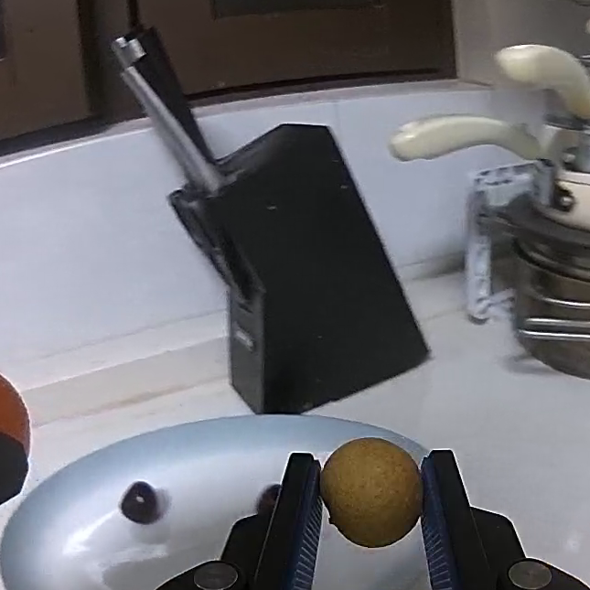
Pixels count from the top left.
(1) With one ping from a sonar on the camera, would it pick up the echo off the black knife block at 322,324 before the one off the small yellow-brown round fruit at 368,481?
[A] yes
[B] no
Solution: [B] no
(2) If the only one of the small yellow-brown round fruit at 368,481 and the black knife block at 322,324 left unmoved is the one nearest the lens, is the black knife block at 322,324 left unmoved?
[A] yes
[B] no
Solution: [B] no
